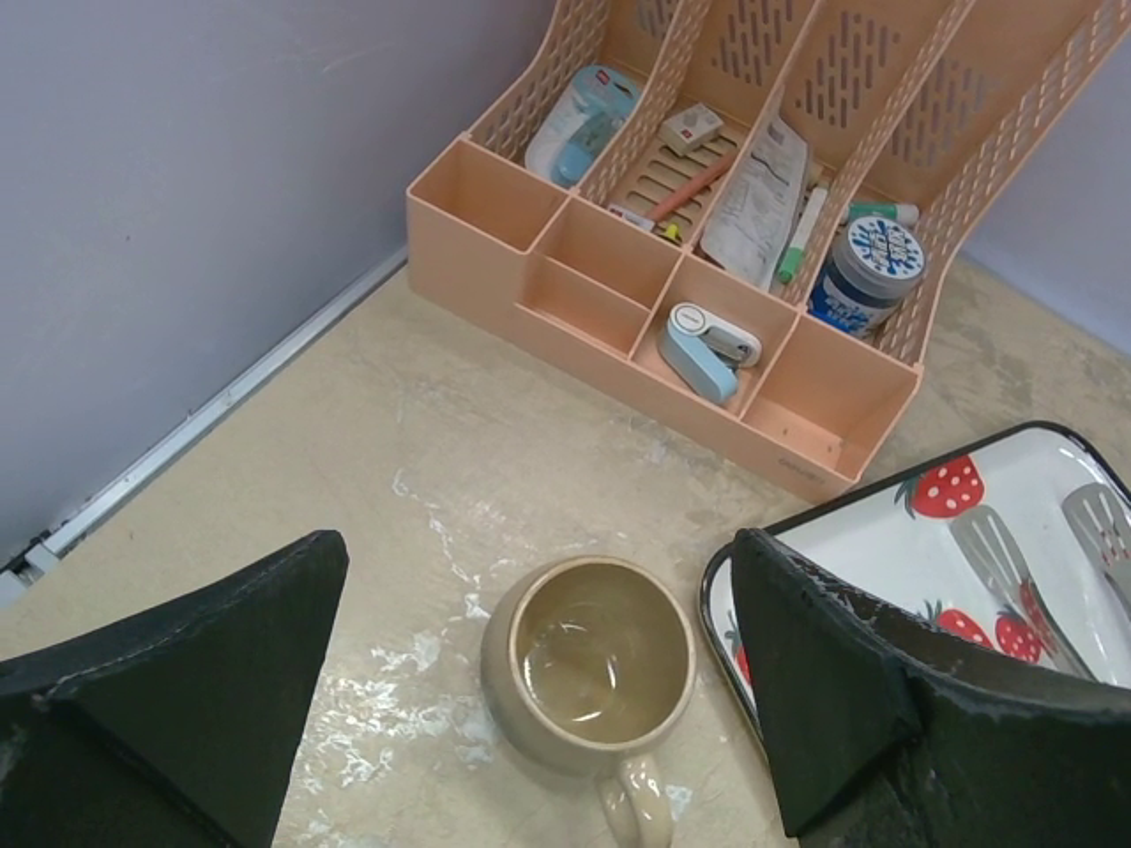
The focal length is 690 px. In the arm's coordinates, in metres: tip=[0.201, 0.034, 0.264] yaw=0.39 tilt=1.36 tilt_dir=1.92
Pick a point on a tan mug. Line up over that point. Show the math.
Tan mug: pixel (587, 672)
Where the gripper would land: (471, 712)
Gap right in the image ≈ 0.062 m
Gap up in the image ≈ 0.021 m
Image right, in the arm's axes = (cos(yaw), sin(yaw)) = (cos(0.39), sin(0.39)) = (0.925, 0.380)
Image up, in the arm's axes = (-sin(yaw), cos(yaw)) = (-0.380, 0.925)
Move = gap right · image right + gap up · image up = 0.062 · (0.925, 0.380) + 0.021 · (-0.380, 0.925) = (0.049, 0.043) m
New position = tip + move = (0.201, 0.034) + (0.049, 0.043) = (0.250, 0.077) m
Length of the move = √(0.049² + 0.043²) = 0.065 m
Lined up already (within 0.02 m)? 0.065 ≥ 0.02, so no
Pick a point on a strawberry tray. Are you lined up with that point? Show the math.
Strawberry tray: pixel (886, 537)
Where the gripper would land: (471, 712)
Gap right in the image ≈ 0.267 m
Gap up in the image ≈ 0.112 m
Image right, in the arm's axes = (cos(yaw), sin(yaw)) = (cos(0.39), sin(0.39)) = (0.925, 0.380)
Image up, in the arm's axes = (-sin(yaw), cos(yaw)) = (-0.380, 0.925)
Move = gap right · image right + gap up · image up = 0.267 · (0.925, 0.380) + 0.112 · (-0.380, 0.925) = (0.204, 0.205) m
New position = tip + move = (0.201, 0.034) + (0.204, 0.205) = (0.405, 0.239) m
Length of the move = √(0.204² + 0.205²) = 0.289 m
Lined up (within 0.02 m)? 0.289 ≥ 0.02, so no
